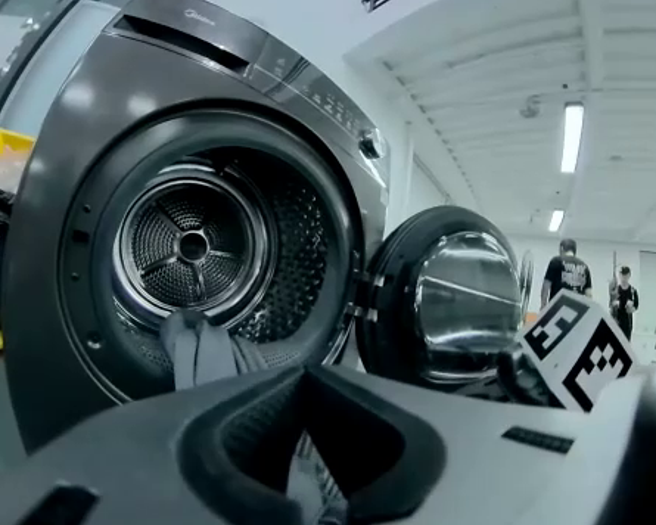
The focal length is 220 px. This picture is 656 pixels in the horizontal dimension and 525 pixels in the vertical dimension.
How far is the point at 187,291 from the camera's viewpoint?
0.629 m

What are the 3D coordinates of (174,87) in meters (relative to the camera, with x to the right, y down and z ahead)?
(-0.169, -0.201, 0.175)

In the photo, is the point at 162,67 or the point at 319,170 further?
the point at 319,170

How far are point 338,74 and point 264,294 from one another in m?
1.818

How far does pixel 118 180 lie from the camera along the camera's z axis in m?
0.164

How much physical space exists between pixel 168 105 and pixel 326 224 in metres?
0.317

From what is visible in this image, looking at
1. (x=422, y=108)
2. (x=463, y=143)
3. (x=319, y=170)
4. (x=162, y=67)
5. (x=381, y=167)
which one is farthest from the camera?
(x=463, y=143)

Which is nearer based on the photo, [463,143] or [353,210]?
[353,210]

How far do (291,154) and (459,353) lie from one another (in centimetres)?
48.6

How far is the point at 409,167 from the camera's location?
7.433ft

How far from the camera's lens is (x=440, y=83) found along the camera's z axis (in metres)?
1.807

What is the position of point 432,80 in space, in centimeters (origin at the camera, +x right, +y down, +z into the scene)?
(112.1, -183.5, 180.2)

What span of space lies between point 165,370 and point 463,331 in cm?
51.6

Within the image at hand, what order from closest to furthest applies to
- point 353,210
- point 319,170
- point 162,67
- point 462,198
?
point 162,67 < point 319,170 < point 353,210 < point 462,198

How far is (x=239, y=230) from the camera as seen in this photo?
0.738 metres

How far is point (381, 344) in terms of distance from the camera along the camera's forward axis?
0.411 metres

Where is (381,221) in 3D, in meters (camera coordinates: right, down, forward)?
(0.118, -0.089, 0.487)

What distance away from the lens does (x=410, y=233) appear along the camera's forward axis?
0.430m

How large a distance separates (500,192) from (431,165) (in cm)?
179.8

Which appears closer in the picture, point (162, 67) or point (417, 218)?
point (162, 67)

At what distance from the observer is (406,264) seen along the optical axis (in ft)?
1.369

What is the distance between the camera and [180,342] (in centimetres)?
23.7

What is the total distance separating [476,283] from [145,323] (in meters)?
0.862
